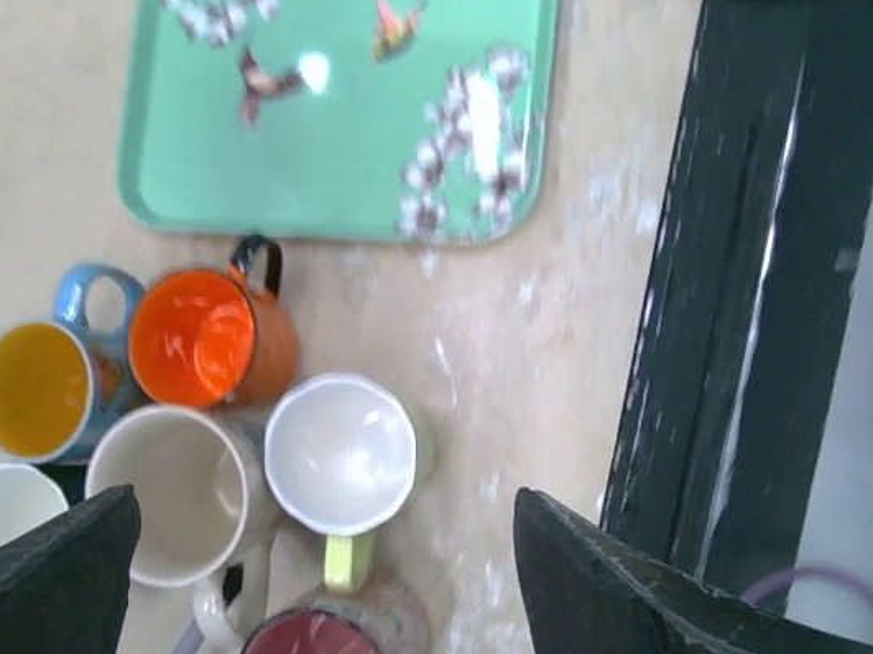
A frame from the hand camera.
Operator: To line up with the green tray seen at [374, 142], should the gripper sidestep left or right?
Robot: Right
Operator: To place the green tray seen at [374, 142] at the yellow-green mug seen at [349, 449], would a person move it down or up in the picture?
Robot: Down
